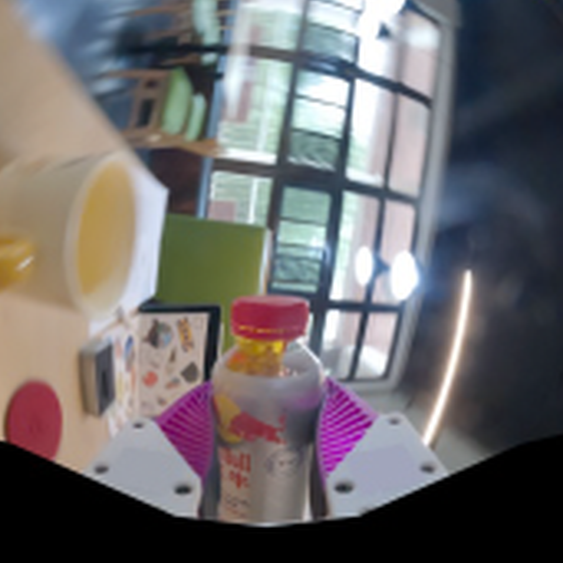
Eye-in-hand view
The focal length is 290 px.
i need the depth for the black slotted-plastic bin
I don't see the black slotted-plastic bin anywhere in the frame.
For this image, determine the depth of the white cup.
0.4 feet.
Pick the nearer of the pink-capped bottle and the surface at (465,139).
The pink-capped bottle.
